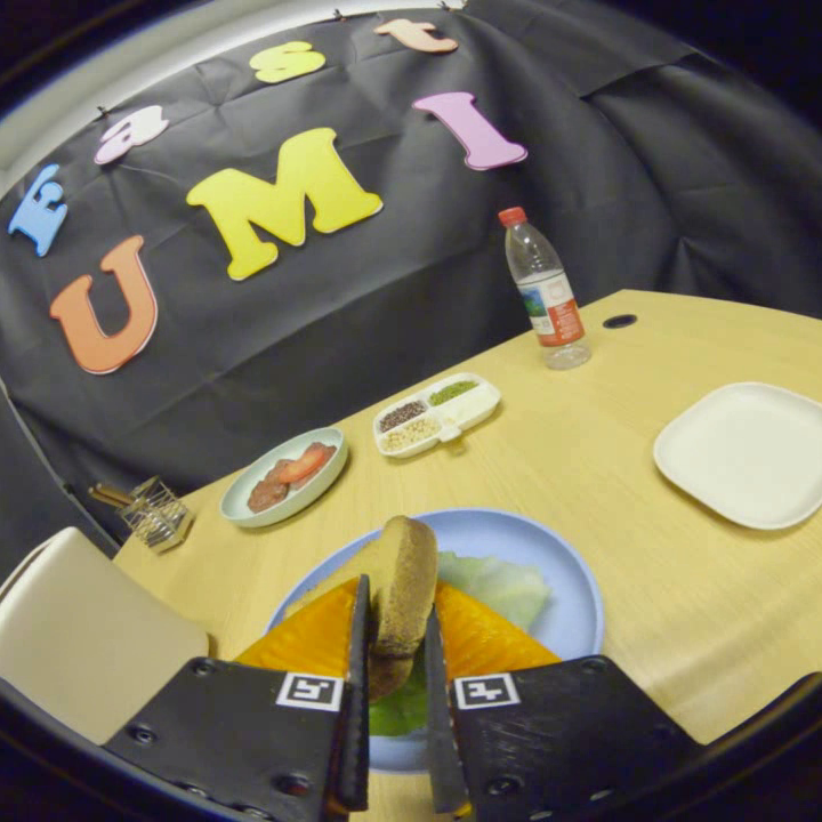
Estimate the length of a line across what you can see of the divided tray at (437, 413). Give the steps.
Real span: about 17.0 cm
Edge pixels: (377, 445), (494, 386)
Span in the image = sqrt((494 - 377)^2 + (445 - 386)^2) = 131 px
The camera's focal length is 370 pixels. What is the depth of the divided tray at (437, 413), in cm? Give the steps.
Distance from the camera = focal length * real span / span in the image = 370 * 17.0 / 131 = 48.0 cm
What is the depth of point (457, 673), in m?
0.071
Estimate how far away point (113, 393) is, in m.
0.640
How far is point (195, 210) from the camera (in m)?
0.573
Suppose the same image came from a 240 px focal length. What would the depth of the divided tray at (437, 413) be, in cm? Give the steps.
Distance from the camera = focal length * real span / span in the image = 240 * 17.0 / 131 = 31.1 cm
